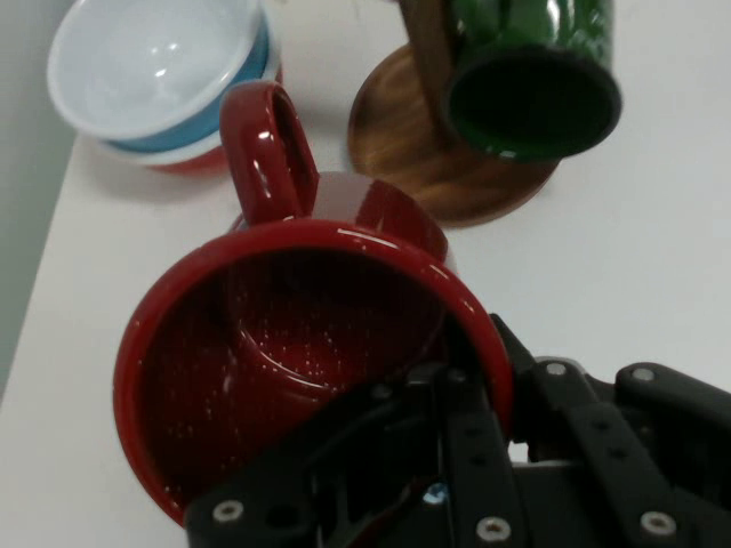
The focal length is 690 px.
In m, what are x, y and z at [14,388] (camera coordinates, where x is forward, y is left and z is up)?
(0.472, 0.238, -0.079)

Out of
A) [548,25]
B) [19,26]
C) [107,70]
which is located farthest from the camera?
[19,26]

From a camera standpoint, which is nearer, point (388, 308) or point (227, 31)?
point (388, 308)

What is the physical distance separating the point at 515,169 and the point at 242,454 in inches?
11.07

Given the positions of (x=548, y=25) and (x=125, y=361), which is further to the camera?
(x=548, y=25)

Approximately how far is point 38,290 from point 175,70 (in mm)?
184

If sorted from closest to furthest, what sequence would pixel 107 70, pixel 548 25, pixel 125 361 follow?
pixel 125 361 → pixel 548 25 → pixel 107 70

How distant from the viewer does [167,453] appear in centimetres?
17.7

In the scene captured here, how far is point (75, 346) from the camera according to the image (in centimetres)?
47.1

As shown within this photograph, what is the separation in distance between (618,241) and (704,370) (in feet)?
0.287

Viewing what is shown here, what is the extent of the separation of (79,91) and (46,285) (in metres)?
0.140

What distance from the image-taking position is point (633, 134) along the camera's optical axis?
17.42 inches

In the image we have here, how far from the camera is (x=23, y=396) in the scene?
18.45 inches

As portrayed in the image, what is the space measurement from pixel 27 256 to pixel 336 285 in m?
0.472

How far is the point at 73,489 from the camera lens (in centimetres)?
44.1

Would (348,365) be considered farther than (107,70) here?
No

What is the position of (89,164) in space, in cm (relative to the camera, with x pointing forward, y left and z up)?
(51.9, 20.6, 8.1)

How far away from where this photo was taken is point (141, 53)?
0.488 meters

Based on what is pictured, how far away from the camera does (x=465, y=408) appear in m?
0.132

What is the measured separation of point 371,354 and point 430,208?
0.215 m

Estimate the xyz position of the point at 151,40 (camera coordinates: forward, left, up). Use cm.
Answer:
(48.9, 15.1, 16.3)

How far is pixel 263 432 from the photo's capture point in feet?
0.675

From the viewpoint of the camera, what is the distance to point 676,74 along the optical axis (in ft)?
1.489
